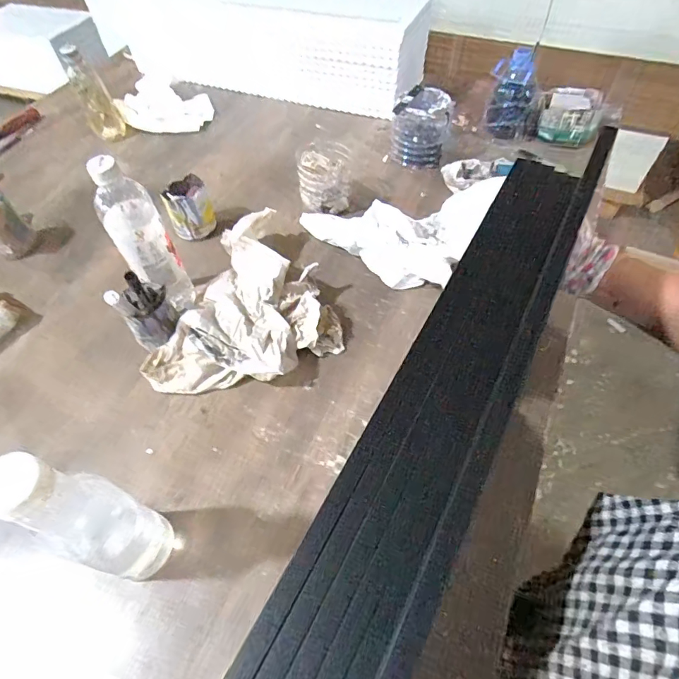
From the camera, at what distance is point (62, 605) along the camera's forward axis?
1.447ft

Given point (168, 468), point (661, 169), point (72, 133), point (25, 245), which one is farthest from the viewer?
point (661, 169)

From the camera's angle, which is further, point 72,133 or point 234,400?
point 72,133

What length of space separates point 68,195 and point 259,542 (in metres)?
0.771

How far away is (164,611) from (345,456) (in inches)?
9.19

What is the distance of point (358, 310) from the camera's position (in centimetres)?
63.3

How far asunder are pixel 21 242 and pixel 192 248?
0.931ft

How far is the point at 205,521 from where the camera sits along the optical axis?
0.469 metres

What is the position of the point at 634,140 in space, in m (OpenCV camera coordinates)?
(1.361, -0.921, 2.042)

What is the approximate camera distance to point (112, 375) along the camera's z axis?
0.596 m

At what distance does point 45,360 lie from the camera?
0.625m

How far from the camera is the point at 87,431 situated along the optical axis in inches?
21.56

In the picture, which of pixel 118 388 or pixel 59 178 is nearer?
pixel 118 388

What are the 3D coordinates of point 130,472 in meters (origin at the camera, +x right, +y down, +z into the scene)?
(-0.240, 0.153, 0.507)

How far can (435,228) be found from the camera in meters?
0.655

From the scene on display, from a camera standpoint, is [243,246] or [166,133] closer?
[243,246]

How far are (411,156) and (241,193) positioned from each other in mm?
319

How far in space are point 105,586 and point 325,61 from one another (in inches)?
37.23

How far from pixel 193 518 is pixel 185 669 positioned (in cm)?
13.0

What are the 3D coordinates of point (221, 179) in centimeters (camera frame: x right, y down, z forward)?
(-21.5, -29.3, 81.0)

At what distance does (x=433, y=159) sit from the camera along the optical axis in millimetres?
818

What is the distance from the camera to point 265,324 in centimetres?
57.2

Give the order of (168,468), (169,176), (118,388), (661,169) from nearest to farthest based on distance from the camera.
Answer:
(168,468)
(118,388)
(169,176)
(661,169)
